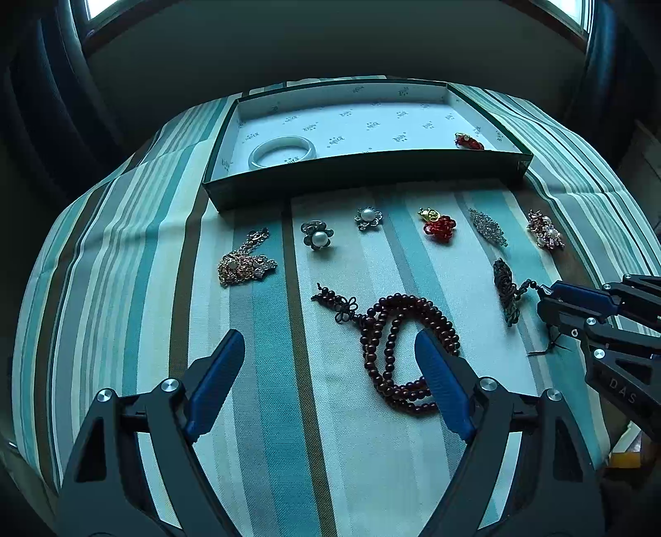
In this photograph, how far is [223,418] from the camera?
12.2cm

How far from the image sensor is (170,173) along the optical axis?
25.9 centimetres

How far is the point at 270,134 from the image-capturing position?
276 millimetres

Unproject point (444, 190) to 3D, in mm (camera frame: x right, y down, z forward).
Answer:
(104, -71, 207)

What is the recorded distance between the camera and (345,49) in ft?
1.407

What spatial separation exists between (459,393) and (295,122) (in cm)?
33.0

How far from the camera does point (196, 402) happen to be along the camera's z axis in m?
0.064

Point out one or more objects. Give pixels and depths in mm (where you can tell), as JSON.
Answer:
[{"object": "white bangle", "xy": [283, 151]}, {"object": "bracelet", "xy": [397, 351]}, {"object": "red knot charm", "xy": [469, 141], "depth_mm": 238}, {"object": "crystal brooch", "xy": [488, 227], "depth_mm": 174}, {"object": "green jewelry box", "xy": [364, 169], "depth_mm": 195}, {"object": "gold chain pendant", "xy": [244, 264]}]

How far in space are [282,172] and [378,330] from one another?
0.135 metres

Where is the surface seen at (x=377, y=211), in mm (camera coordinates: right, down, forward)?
(37, -44, 191)

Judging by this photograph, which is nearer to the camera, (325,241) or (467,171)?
(325,241)

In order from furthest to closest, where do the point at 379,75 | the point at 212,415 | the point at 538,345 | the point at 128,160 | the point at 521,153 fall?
the point at 379,75 → the point at 128,160 → the point at 521,153 → the point at 538,345 → the point at 212,415

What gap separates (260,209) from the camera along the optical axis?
0.206 meters

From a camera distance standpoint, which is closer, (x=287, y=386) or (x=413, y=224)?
(x=287, y=386)

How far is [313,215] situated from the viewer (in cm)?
19.8

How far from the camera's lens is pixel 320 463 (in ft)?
0.352

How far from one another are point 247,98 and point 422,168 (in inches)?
10.58

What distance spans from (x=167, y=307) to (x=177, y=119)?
48.7 cm
